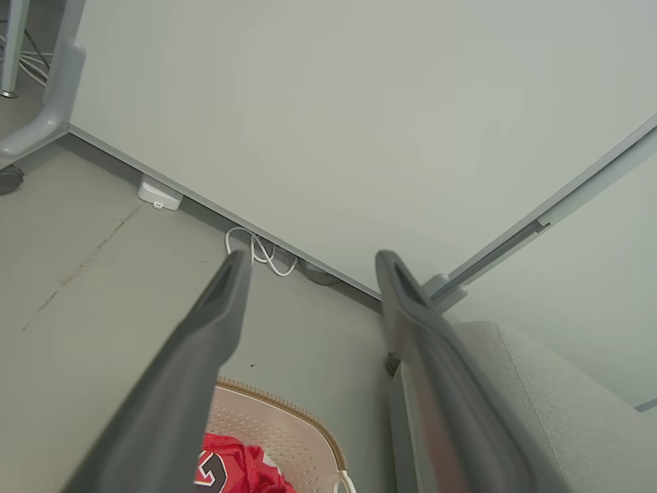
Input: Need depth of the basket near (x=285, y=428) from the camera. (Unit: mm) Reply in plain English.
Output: That's 483 millimetres.
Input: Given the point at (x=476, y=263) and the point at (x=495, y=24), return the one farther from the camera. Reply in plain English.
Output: The point at (x=476, y=263) is further.
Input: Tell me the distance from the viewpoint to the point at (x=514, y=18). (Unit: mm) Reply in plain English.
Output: The depth is 537 millimetres.
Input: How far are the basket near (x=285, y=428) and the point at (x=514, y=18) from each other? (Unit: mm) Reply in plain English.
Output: ~746 millimetres
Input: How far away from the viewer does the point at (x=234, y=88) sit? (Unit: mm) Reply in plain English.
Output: Its depth is about 613 millimetres.
